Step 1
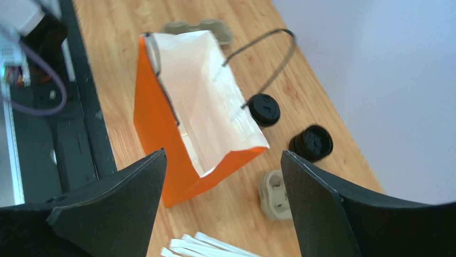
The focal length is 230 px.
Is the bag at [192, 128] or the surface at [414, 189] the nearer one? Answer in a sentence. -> The closer one is the bag at [192, 128].
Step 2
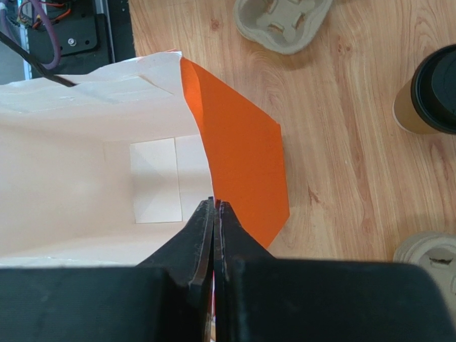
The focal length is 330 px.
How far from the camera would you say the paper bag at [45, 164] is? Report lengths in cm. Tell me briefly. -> 31.7 cm.
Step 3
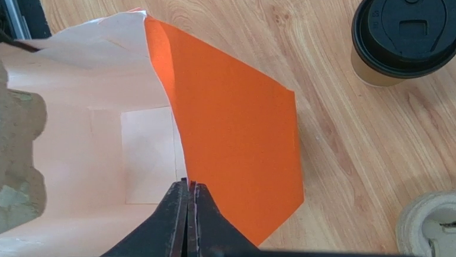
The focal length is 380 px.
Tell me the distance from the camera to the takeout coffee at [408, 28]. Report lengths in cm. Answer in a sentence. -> I'd say 34.0 cm.
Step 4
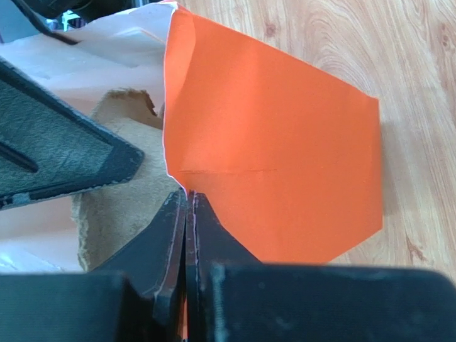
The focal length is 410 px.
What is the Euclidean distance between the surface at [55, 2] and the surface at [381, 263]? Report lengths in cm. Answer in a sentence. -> I get 41.2 cm.
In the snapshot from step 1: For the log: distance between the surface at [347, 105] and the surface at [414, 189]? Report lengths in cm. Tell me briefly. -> 30.2 cm
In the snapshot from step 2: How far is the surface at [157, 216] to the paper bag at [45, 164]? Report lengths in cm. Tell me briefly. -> Roughly 15.7 cm in a straight line.
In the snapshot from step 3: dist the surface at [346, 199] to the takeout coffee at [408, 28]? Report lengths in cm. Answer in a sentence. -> My estimate is 18.1 cm.
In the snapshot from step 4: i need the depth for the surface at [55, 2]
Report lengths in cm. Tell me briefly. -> Maybe 40.0 cm.
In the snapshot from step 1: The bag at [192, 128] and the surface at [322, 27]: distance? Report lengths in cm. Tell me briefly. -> Looks like 59.0 cm.
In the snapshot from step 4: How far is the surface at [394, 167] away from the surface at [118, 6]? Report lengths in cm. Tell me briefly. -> Roughly 36.2 cm.
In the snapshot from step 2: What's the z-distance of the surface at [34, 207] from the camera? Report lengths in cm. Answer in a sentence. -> I'd say 30.1 cm.
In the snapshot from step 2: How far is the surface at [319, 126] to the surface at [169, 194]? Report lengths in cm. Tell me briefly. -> 21.2 cm or so.
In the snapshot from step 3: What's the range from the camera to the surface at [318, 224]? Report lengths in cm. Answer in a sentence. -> I'd say 41.9 cm.
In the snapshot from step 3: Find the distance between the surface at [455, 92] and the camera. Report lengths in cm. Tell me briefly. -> Estimated at 42.6 cm.
